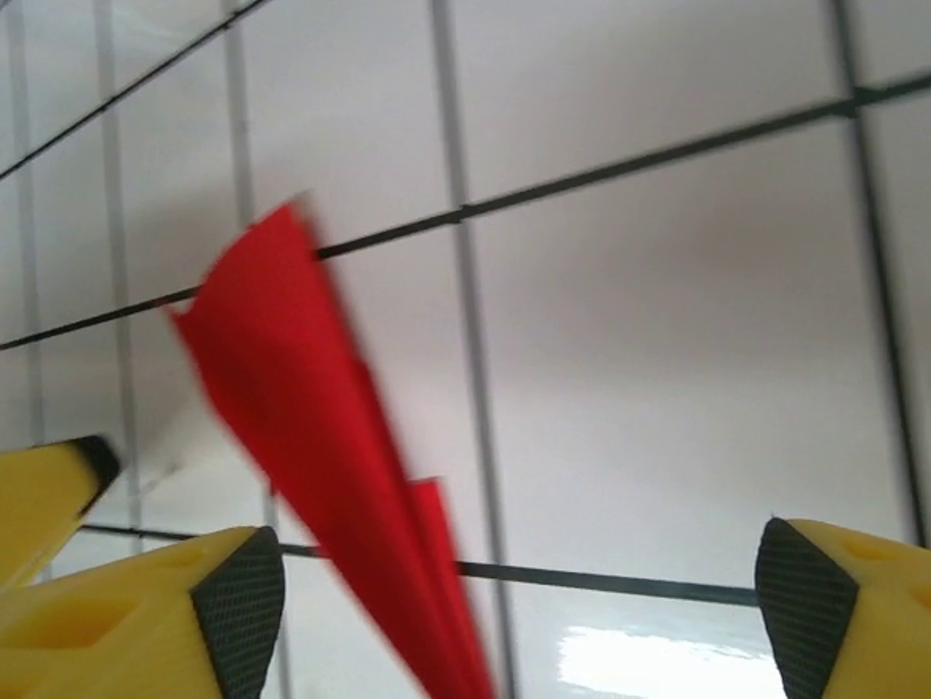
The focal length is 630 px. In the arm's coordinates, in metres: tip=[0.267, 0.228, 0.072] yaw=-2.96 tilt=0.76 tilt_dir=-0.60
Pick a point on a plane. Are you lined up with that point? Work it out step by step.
Plane: at (303, 398)
Spot straight below the gripper: (671, 481)
Error right in the picture ≈ -0.126 m
Error up in the picture ≈ 0.017 m
Picture right, in the arm's axes = (cos(yaw), sin(yaw)) = (cos(-2.96), sin(-2.96)) = (-0.984, -0.181)
Picture up, in the arm's axes = (-sin(yaw), cos(yaw)) = (0.181, -0.984)
Move = error right · picture right + error up · picture up = -0.126 · (-0.984, -0.181) + 0.017 · (0.181, -0.984) = (0.127, 0.006) m
Goal = tip + move = (0.267, 0.228) + (0.127, 0.006) = (0.394, 0.234) m
Length of the move = √(0.127² + 0.006²) = 0.127 m
Lined up (within 0.02 m)? 0.127 ≥ 0.02, so no
